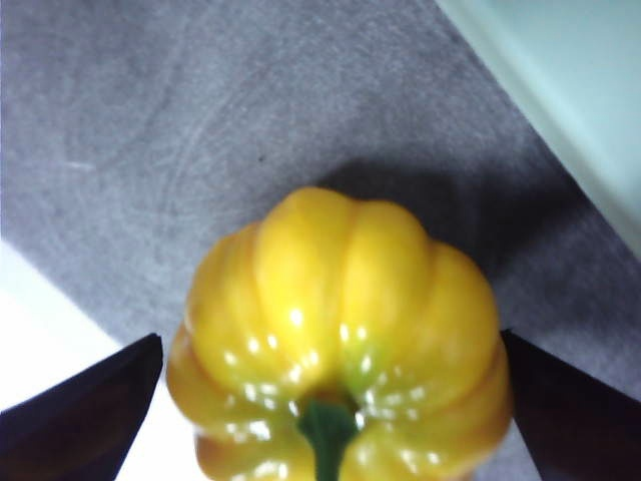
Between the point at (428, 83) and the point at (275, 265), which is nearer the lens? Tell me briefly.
The point at (275, 265) is nearer the lens.
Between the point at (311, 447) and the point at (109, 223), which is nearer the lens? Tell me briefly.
The point at (311, 447) is nearer the lens.
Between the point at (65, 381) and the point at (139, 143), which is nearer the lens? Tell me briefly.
The point at (65, 381) is nearer the lens.
